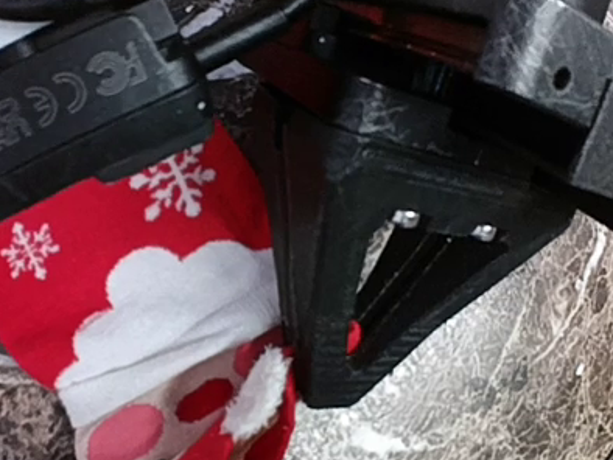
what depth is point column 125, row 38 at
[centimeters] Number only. 6.9
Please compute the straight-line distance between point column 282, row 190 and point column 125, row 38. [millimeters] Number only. 52
